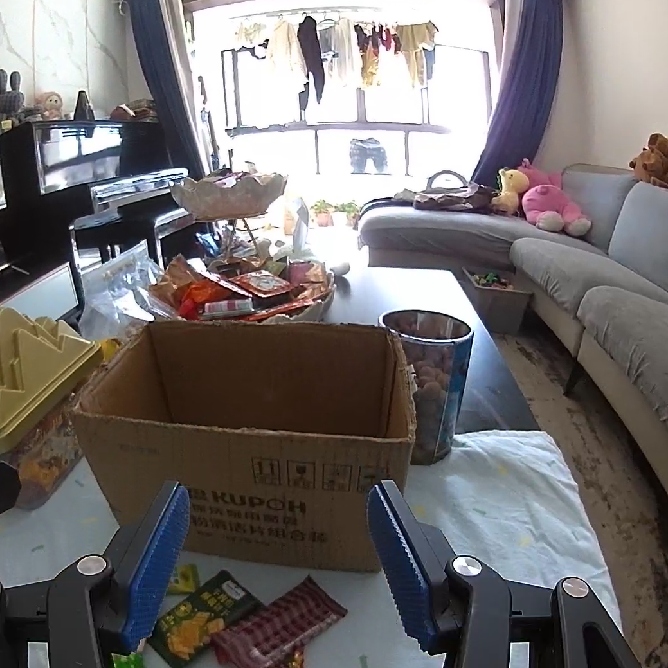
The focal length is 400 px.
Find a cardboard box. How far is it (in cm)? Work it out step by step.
Pixel: (296, 384)
Edge pixels: (236, 557), (249, 323)
Size in the image = sqrt((249 - 236)^2 + (557 - 323)^2) = 234 px
Real size ≈ 20.4 cm
Depth = focal length * real size / size in the image = 400 * 20.4 / 234 = 34.9 cm
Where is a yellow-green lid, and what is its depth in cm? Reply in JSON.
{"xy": [27, 364], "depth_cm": 36.2}
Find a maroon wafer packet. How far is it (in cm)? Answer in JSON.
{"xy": [260, 642], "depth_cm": 22.9}
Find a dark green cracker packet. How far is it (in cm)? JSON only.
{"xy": [184, 631], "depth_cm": 24.3}
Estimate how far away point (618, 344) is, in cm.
74.9
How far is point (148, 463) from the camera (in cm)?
25.9
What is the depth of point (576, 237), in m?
1.591
